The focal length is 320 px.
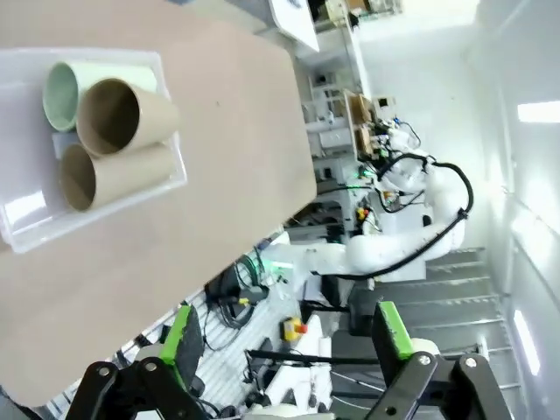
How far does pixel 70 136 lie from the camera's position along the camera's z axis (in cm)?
35.6

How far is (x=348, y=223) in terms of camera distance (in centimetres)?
257.7

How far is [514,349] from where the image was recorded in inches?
97.68

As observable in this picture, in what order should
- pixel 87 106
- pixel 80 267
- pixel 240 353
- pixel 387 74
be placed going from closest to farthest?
1. pixel 87 106
2. pixel 80 267
3. pixel 240 353
4. pixel 387 74

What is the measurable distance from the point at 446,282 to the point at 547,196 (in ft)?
6.519

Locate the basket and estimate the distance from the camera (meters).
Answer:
[27,211], 0.298 meters

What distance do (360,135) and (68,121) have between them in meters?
2.362

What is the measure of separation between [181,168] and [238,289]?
18.36 inches

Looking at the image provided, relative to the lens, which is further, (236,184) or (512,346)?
(512,346)

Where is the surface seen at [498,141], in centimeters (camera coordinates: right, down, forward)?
(269.6, -90.2, 319.8)

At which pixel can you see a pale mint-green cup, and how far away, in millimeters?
[59,94], 323 millimeters

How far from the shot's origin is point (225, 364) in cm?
84.2

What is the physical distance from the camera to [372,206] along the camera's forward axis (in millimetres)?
2687

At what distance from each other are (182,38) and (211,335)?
0.735m

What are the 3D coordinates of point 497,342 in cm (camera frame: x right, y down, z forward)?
(235.3, 138.7, 266.4)

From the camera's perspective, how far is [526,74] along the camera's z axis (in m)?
2.058

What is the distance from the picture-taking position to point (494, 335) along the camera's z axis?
108.25 inches

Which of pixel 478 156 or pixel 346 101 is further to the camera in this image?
pixel 478 156

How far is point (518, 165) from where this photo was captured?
265.6cm
